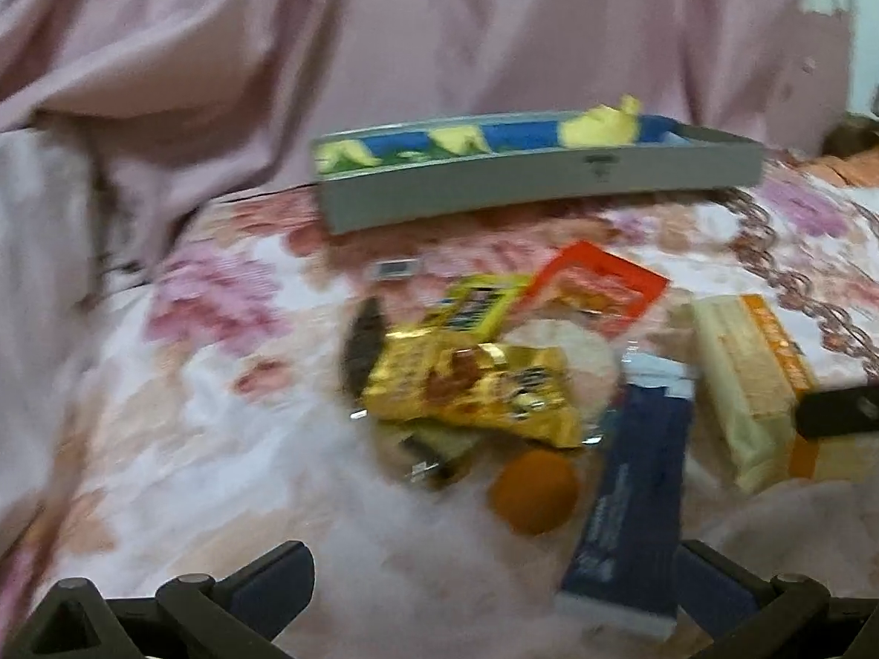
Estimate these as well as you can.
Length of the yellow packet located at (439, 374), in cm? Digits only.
9.6
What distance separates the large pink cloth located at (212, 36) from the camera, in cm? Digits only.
33.6
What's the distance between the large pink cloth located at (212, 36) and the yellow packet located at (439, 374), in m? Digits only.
0.365
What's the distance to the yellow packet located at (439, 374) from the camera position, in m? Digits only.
0.267
